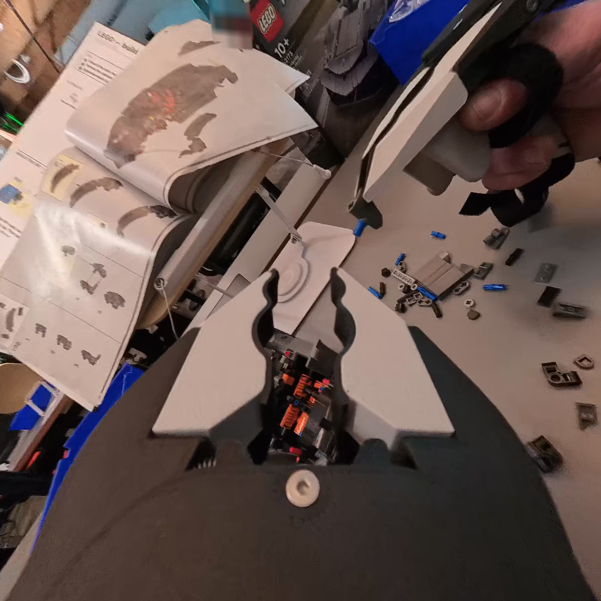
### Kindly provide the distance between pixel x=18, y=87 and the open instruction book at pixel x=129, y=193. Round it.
Roughly 684 centimeters.

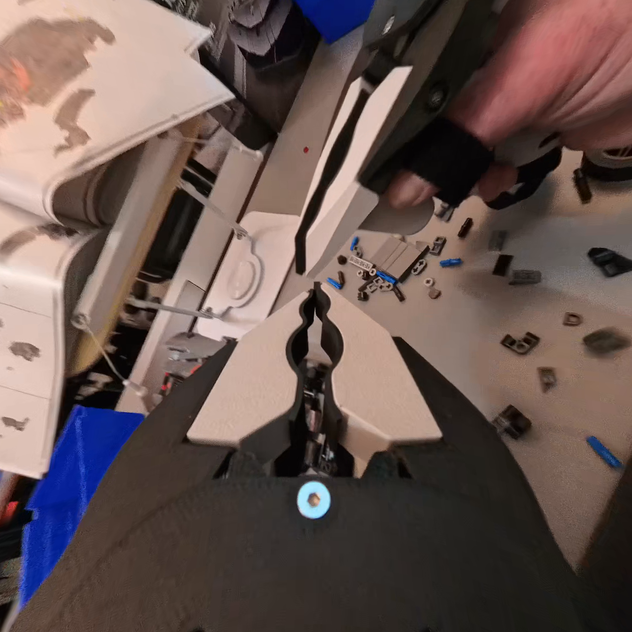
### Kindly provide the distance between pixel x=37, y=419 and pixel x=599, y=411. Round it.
Roughly 45 centimeters.

